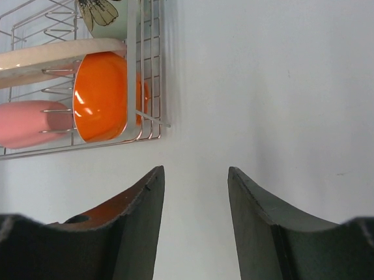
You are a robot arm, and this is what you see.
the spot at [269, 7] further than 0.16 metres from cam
Yes

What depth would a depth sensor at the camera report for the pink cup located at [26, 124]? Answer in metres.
Around 0.377 metres

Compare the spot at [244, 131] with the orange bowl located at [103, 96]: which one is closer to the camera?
The orange bowl located at [103, 96]

